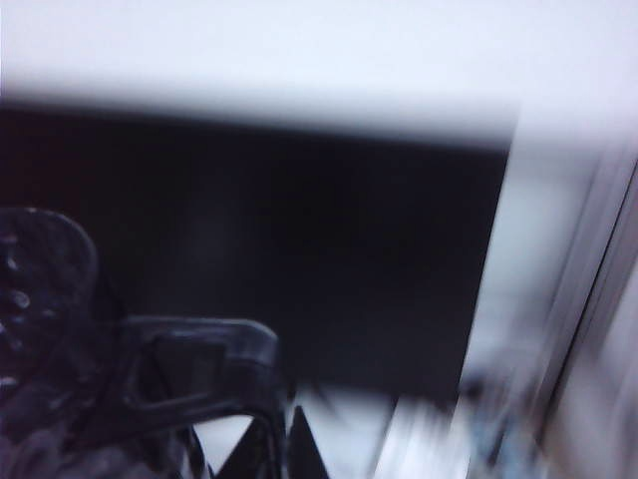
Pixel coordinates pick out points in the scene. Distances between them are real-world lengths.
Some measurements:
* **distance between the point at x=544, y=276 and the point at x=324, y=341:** 0.319 m
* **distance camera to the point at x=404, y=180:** 0.365 m
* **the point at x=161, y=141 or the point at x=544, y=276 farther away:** The point at x=544, y=276
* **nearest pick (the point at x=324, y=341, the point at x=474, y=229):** The point at x=474, y=229
